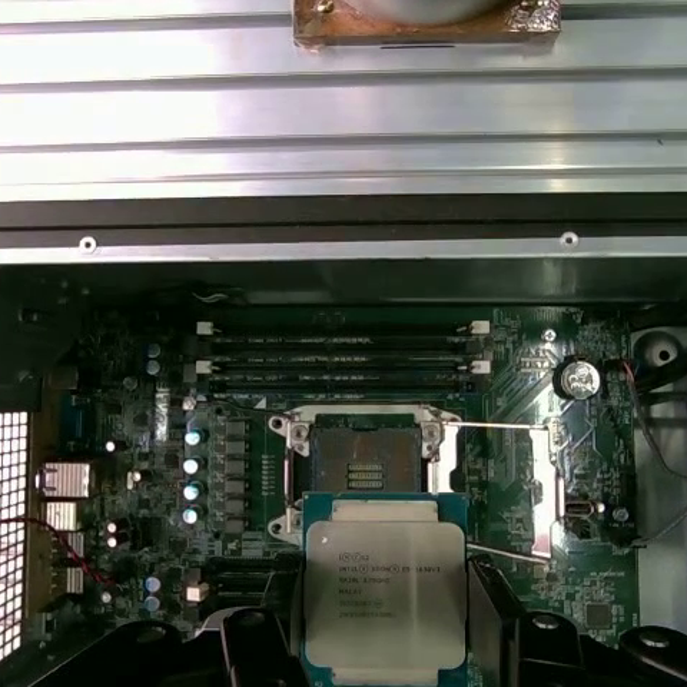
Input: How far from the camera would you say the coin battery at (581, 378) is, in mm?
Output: 296 mm
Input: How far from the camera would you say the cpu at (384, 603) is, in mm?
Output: 145 mm
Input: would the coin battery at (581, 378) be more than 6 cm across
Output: no
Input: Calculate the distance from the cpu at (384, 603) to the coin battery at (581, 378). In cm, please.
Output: 20 cm
